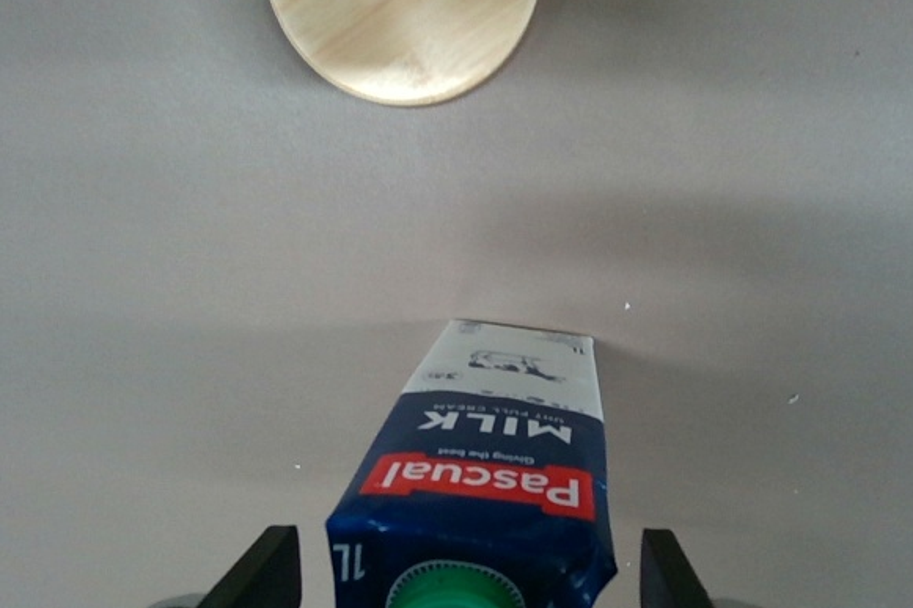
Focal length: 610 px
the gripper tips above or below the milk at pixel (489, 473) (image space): Below.
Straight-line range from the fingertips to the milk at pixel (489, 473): 2.7 centimeters.
